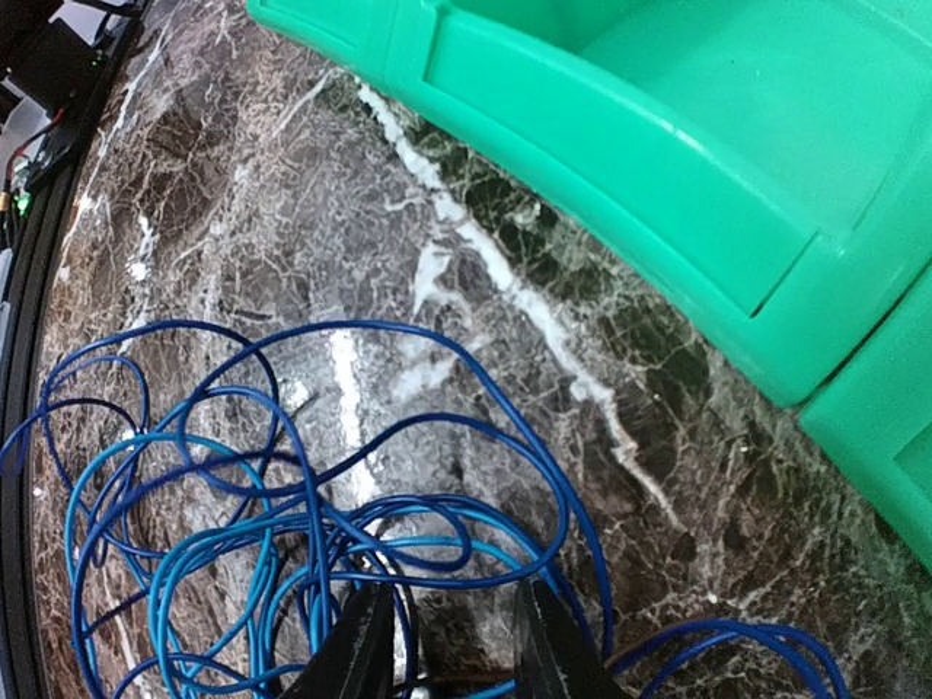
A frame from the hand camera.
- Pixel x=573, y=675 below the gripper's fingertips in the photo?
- Yes.
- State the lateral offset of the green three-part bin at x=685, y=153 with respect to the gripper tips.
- 3.7 cm to the right.
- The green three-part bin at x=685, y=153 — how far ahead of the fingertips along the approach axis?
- 1.6 cm.
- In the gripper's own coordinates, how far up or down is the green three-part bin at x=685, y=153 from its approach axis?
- 8.5 cm up.
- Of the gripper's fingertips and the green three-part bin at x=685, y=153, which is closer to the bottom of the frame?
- The gripper's fingertips.
